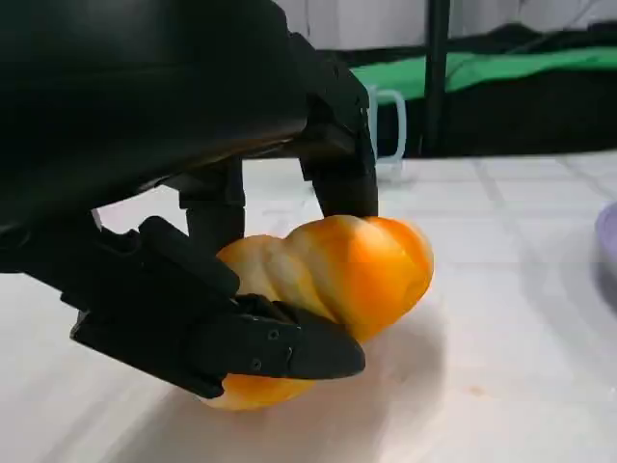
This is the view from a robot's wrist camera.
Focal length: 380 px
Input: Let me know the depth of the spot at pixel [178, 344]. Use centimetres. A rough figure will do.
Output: approximately 9 centimetres
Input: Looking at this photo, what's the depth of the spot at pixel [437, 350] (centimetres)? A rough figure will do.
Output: approximately 17 centimetres
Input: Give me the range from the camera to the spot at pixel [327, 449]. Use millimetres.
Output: approximately 134 millimetres
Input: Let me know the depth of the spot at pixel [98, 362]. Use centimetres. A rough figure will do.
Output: approximately 19 centimetres
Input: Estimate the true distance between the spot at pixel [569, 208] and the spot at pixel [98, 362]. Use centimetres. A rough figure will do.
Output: approximately 34 centimetres
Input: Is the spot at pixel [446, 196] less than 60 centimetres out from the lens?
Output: yes
